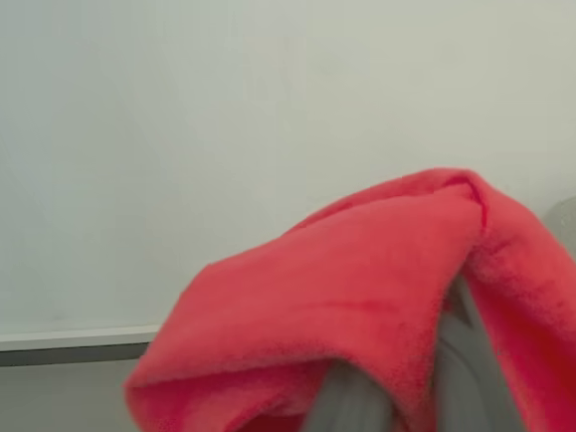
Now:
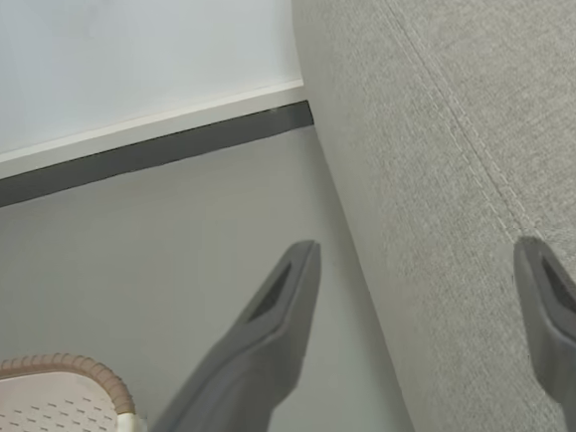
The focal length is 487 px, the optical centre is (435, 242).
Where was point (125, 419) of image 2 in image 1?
out of view
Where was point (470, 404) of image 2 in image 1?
out of view
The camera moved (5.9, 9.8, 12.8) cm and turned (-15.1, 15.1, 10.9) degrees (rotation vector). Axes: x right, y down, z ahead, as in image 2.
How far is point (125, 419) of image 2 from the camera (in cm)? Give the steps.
Match in image 1: out of view, so can't triangulate
Estimated depth ≈ 28.6 cm
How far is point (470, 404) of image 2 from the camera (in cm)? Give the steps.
Match in image 1: out of view, so can't triangulate
Estimated depth ≈ 17.8 cm
